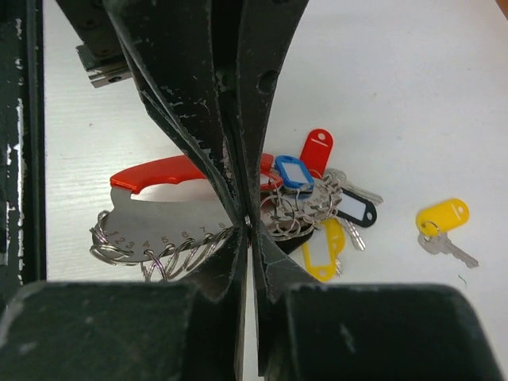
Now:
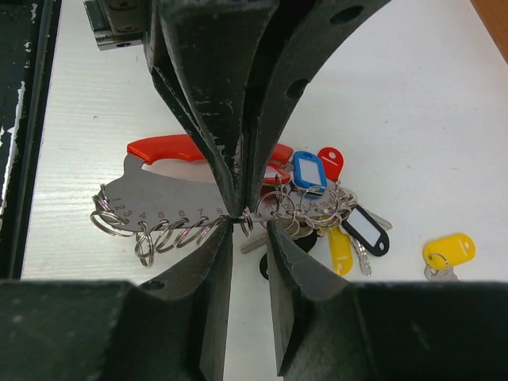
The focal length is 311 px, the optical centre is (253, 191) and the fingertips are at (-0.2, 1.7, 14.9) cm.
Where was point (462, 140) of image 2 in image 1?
[455, 103]
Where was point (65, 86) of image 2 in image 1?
[59, 97]
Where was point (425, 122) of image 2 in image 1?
[415, 90]
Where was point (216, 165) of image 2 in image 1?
[207, 171]
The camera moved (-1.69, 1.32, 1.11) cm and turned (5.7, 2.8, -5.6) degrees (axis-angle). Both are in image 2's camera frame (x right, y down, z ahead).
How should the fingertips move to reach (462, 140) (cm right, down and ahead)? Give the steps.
Match in image 1: (455, 103)
Lens distortion: small
With the camera's turn undone = (455, 103) rotated by (-5.7, -2.8, 5.6) degrees = (436, 156)
Shift in x = 436 - 462 = -26 px
Pixels from centre = 436 - 253 = 183 px
Depth = (focal length * move right - pixels from centre * move ahead) / shift = (311 * (-1.69) - 183 * 1.11) / (-26) = (-525.59 - 203.13) / (-26) = -728.72 / (-26) = 28.0 cm
Right of the camera ≈ 19.0 cm
Down from the camera ≈ -4.7 cm
Offset = (right, down, depth) - fingertips = (19.0, -4.7, 28.0) - (-0.2, 1.7, 14.9) = (19.2, -6.4, 13.1) cm
Would the fingertips close on that exact spot? no
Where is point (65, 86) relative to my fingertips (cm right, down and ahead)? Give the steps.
Match in image 1: (59, 97)
Lens distortion: small
With the camera's turn undone = (59, 97) rotated by (-5.7, -2.8, 5.6) degrees = (52, 108)
Shift in y = 108 - 86 = 22 px
Pixels from centre = 108 - 191 = -83 px
Depth = (focal length * move down - pixels from centre * move ahead) / shift = (311 * 1.32 - (-83) * 1.11) / 22 = (410.52 - (-92.13)) / 22 = 502.65 / 22 = 22.8 cm
Right of the camera ≈ -14.0 cm
Down from the camera ≈ -7.9 cm
Offset = (right, down, depth) - fingertips = (-14.0, -7.9, 22.8) - (-0.2, 1.7, 14.9) = (-13.8, -9.6, 7.9) cm
Would the fingertips close on that exact spot? no
